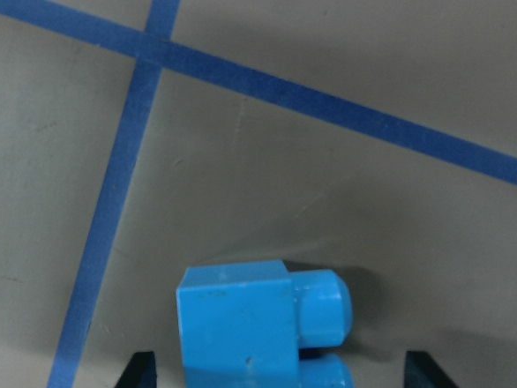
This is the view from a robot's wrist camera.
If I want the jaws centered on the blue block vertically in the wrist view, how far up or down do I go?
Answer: According to the wrist camera, the blue block sits relative to the claw's center line at 2.8 cm up.
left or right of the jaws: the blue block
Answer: Relative to the end effector, the blue block falls on the left.
